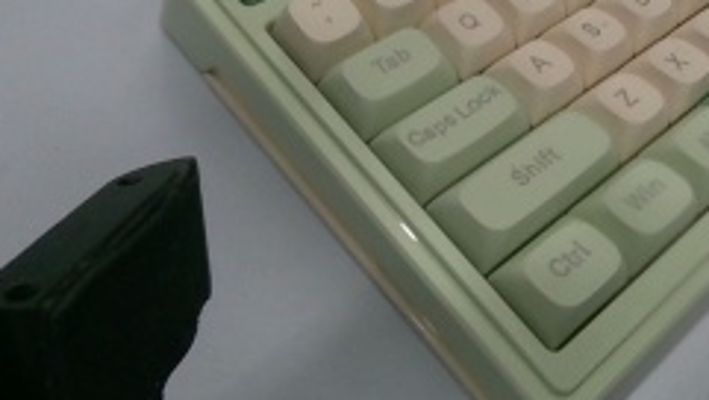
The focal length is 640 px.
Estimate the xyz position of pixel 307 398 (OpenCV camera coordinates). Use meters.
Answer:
(-0.009, 0.040, 0.135)

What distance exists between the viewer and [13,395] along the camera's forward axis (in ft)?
0.21

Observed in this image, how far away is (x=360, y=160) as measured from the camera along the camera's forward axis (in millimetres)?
134

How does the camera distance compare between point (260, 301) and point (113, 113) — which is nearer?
point (260, 301)

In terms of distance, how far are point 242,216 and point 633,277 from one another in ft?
0.29

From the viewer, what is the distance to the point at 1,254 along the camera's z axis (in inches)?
5.99

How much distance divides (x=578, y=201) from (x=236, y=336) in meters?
0.08

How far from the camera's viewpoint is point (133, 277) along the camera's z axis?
0.248ft

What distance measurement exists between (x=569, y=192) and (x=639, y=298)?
24 mm

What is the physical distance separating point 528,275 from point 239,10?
90 mm

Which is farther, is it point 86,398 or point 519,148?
point 519,148

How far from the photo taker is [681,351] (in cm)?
13.8

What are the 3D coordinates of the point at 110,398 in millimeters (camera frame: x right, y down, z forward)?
(-26, 21, 72)

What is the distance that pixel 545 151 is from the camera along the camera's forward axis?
13.0 centimetres

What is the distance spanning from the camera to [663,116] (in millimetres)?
136

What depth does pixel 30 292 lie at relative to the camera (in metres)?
0.07

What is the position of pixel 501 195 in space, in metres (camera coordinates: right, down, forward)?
(0.029, -0.001, 0.125)

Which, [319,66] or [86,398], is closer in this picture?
[86,398]

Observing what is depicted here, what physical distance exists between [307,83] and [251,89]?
0.02 meters

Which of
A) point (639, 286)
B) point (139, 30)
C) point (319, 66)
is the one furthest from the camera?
point (139, 30)

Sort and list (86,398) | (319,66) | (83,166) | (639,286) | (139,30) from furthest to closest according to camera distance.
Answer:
(139,30), (83,166), (319,66), (639,286), (86,398)

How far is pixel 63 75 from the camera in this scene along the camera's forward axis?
17.9 centimetres

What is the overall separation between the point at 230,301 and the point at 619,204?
85mm
